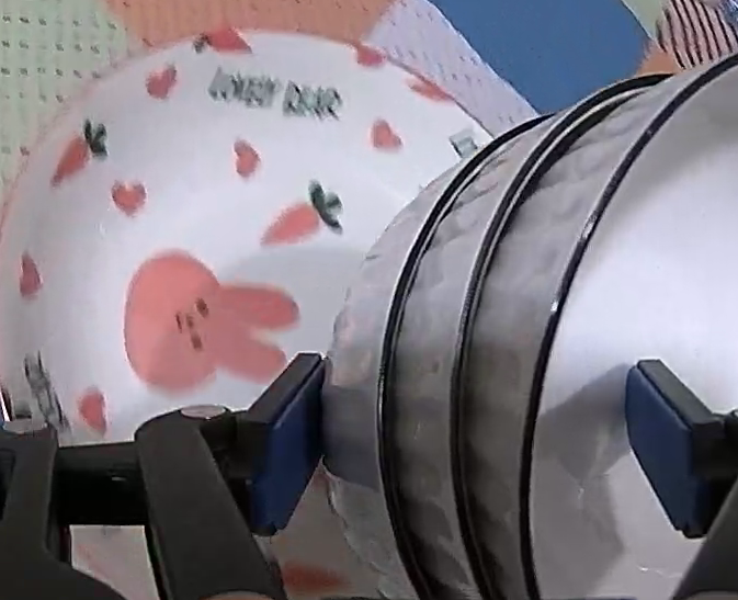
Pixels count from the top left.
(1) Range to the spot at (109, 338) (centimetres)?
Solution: around 23.2 cm
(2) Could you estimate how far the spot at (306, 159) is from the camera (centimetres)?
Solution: around 27.9 cm
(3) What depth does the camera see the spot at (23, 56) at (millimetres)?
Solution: around 263 mm
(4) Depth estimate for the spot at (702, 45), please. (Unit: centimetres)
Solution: around 47.0 cm
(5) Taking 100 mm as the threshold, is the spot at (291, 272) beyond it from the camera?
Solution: yes
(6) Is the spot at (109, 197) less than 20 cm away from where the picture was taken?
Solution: no
